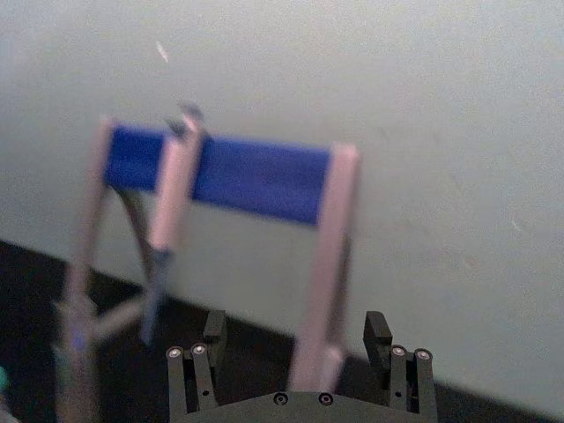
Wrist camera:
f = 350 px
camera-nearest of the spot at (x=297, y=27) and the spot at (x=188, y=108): The spot at (x=188, y=108)
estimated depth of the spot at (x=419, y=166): 376 mm
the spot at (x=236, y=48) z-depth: 423 mm
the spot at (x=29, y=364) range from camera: 392 mm
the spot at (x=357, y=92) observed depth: 383 mm
